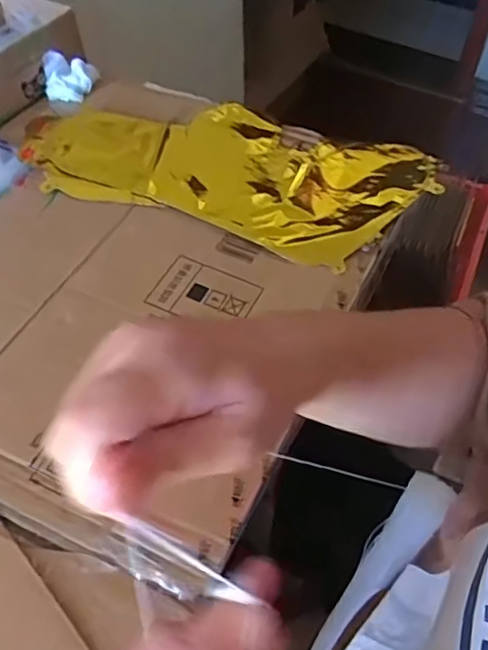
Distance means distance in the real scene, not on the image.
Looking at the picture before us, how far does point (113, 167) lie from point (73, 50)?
22.1cm

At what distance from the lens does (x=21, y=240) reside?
585 mm

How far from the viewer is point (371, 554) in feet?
1.826

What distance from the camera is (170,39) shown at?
166.7 cm

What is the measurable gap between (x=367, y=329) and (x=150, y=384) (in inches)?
6.08

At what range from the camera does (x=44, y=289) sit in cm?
54.9

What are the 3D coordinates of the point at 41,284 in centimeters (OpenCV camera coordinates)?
(-18.7, -3.7, 55.3)

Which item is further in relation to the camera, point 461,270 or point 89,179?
point 461,270

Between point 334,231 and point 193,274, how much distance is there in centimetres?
15.0

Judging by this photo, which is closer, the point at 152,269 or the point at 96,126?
the point at 152,269

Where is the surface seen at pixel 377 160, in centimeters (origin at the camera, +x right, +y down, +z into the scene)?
(15.0, -18.3, 65.3)

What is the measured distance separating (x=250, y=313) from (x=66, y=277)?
177mm

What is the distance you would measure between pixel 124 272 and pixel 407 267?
52.6 centimetres

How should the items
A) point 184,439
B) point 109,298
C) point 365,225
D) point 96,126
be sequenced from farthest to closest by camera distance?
point 96,126
point 365,225
point 109,298
point 184,439

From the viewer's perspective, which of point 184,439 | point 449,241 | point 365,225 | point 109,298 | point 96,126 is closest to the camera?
point 184,439

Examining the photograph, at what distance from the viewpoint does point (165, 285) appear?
1.808ft

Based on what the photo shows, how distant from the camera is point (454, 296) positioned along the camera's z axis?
99.2 cm

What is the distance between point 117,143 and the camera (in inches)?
26.70

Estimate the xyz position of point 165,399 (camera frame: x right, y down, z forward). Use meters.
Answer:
(-0.025, 0.025, 0.193)

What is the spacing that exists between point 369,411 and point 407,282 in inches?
26.67

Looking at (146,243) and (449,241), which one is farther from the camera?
(449,241)

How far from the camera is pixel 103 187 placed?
2.065 feet

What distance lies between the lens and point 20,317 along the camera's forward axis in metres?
0.529
